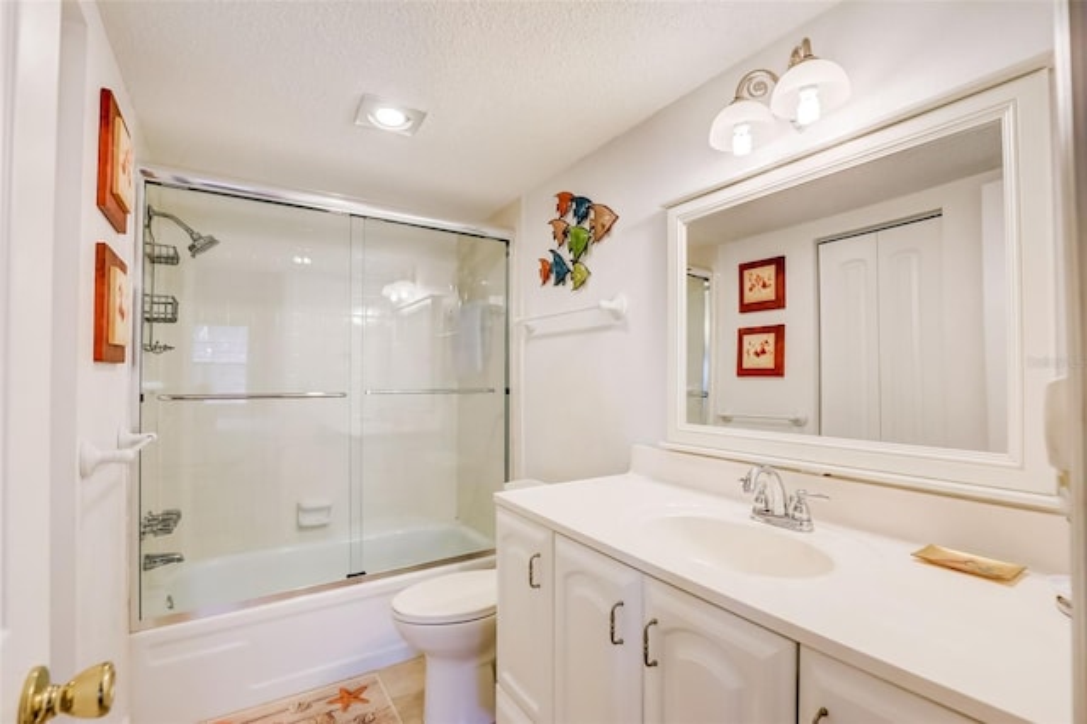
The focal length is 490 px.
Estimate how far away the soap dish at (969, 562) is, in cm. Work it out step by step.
Edge pixels: (914, 552), (1020, 577)
True size ≈ 20.9 cm
Apparent size = √((1020 - 914)² + (577 - 552)²) = 109 px
Distance from the camera = focal length × true size / apparent size = 490 × 20.9 / 109 = 94.0 cm
